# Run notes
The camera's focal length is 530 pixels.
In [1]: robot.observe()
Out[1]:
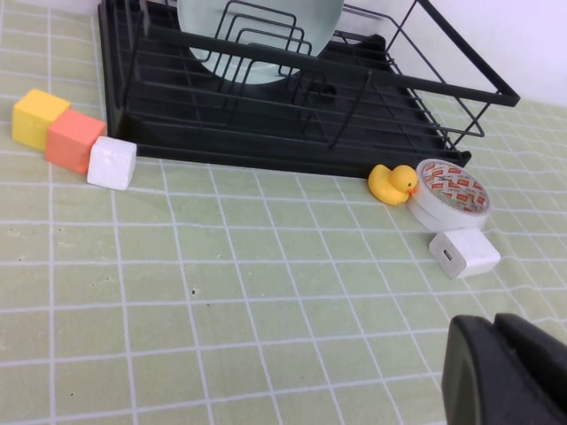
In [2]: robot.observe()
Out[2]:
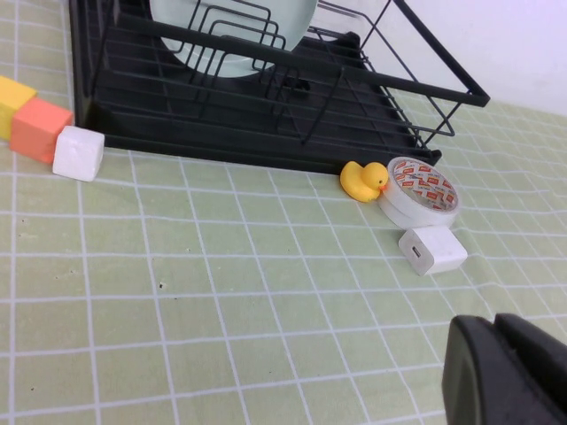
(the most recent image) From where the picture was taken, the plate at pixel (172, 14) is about 23 inches away.
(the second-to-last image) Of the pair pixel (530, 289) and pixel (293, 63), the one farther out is pixel (530, 289).
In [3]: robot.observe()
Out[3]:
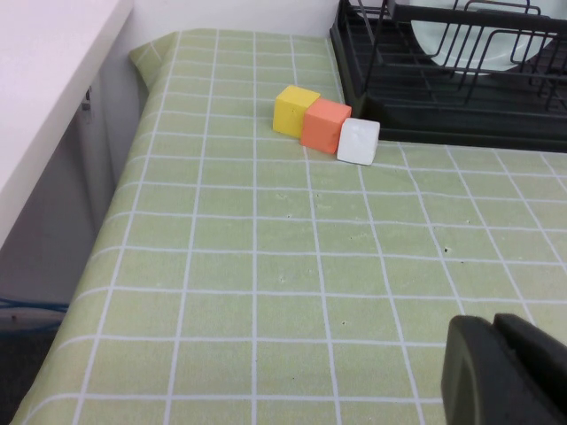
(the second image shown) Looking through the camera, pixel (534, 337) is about 4 inches away.
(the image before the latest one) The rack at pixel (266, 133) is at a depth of 22 inches.
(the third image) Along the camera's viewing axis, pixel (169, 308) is 14 inches out.
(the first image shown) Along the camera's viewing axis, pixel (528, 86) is 38 inches out.
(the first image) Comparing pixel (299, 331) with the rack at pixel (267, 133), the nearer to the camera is pixel (299, 331).
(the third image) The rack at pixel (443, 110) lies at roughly 21 inches from the camera.
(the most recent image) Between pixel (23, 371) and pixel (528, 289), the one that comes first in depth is pixel (528, 289).
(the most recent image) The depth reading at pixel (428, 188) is 19 inches.
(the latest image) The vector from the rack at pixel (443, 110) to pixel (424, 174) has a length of 3 inches.
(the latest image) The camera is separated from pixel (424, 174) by 20 inches.
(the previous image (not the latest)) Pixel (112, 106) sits 19 inches from the camera.
